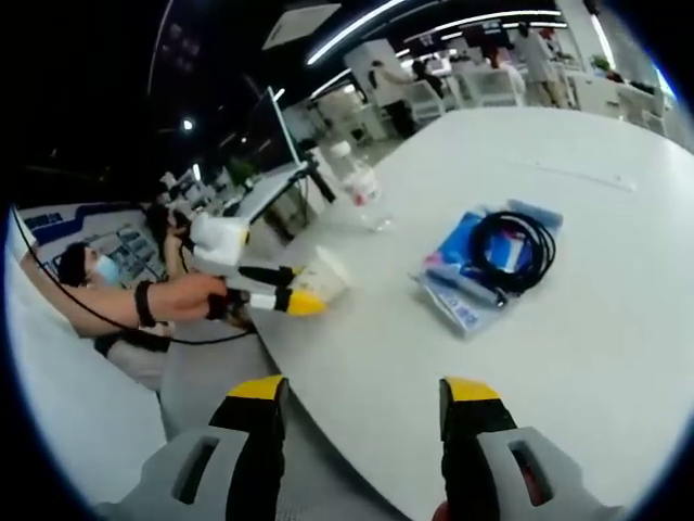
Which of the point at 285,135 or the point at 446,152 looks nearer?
the point at 285,135

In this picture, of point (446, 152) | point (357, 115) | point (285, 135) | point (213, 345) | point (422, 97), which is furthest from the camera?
point (357, 115)

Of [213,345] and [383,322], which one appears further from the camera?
[213,345]

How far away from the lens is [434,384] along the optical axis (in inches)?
8.00

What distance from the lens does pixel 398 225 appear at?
1.373 feet

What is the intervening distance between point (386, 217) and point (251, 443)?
0.409 meters

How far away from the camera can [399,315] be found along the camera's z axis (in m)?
0.284

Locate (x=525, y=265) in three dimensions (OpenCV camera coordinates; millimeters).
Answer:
(194, -6, 215)

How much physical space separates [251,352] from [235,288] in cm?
16.6

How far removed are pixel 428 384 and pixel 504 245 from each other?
0.622 feet

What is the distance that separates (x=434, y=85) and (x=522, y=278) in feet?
9.626

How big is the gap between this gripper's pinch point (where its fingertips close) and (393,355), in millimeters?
133

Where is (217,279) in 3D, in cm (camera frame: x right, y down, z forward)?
(-17.6, 1.1, 25.0)

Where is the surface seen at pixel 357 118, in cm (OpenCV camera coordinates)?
(-0.7, -280.5, 359.2)

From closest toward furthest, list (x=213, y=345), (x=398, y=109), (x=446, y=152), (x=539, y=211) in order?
1. (x=539, y=211)
2. (x=213, y=345)
3. (x=446, y=152)
4. (x=398, y=109)

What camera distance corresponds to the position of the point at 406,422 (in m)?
0.188

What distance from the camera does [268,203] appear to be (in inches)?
20.43

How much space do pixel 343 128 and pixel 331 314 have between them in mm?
4742

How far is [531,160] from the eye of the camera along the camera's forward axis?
0.350 meters

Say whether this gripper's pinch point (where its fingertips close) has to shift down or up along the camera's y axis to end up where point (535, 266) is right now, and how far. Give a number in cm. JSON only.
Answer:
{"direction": "up", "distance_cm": 6.0}

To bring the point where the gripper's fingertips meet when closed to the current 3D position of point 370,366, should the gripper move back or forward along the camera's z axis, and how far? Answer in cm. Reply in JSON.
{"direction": "forward", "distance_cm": 12.7}

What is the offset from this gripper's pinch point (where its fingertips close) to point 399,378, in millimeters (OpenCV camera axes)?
(34, 62, 99)

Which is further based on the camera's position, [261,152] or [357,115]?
[357,115]

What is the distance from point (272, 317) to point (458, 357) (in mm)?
338

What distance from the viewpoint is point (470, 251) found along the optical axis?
24.9cm

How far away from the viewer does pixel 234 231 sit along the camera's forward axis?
0.248 meters

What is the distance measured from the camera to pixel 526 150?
0.381 metres
